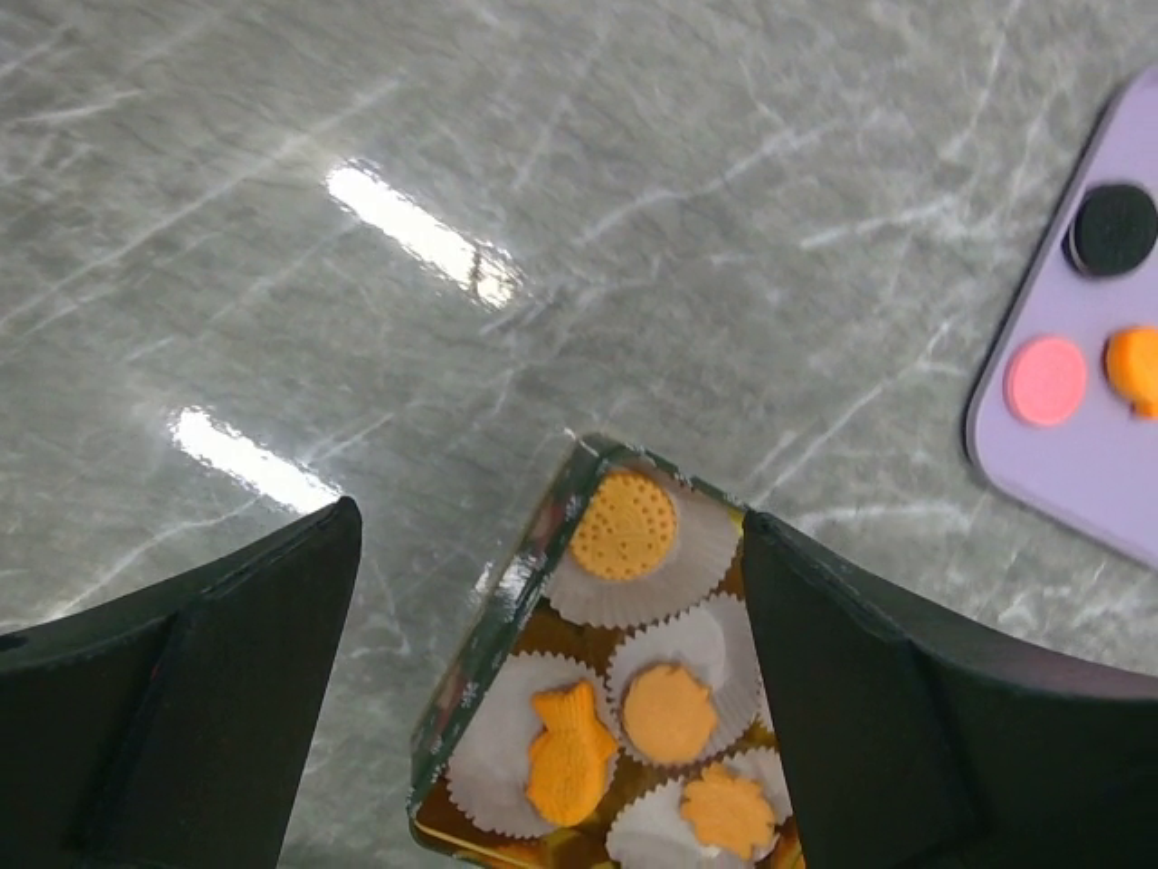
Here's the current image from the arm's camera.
### Determine the distance from the fish cookie near <572, 750> to the round cookie near <670, 714>.
(a) 0.4 inches
(b) 0.9 inches
(c) 1.8 inches
(d) 0.2 inches
c

### Edge to edge, how wide is the round cookie near <670, 714>?
(a) 0.9 inches
(b) 1.6 inches
(c) 3.1 inches
(d) 6.0 inches
b

### I want to know how far the round cookie near <670, 714> is from the camera.
(a) 12.2 inches
(b) 7.6 inches
(c) 19.7 inches
a

### Tell me the distance between the camera and the fish cookie near <572, 750>.
(a) 6.2 inches
(b) 42.4 inches
(c) 11.7 inches
(d) 22.3 inches
c

